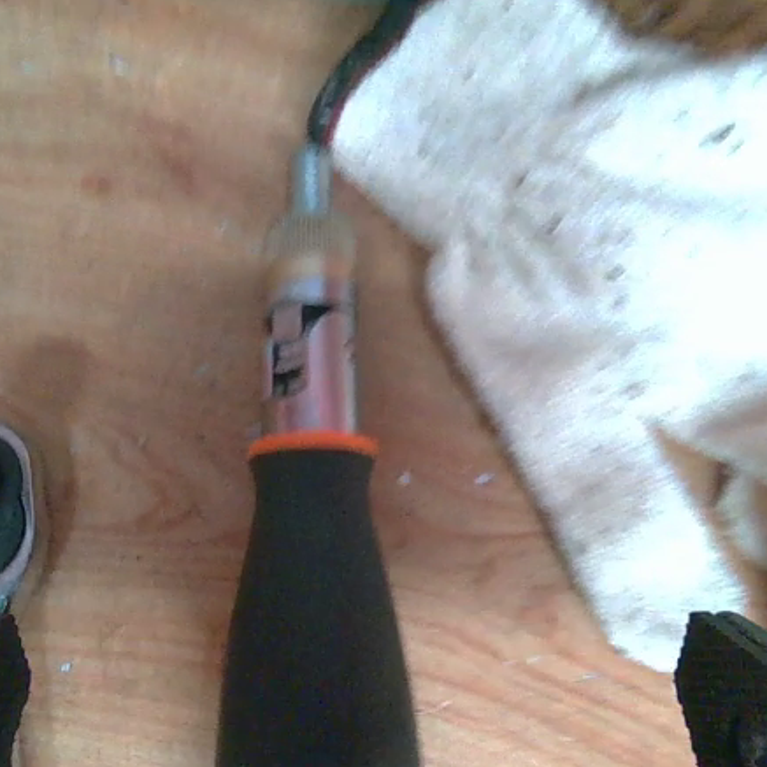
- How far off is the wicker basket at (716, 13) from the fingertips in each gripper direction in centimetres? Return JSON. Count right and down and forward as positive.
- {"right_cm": 9.5, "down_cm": -8.8, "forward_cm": 13.3}
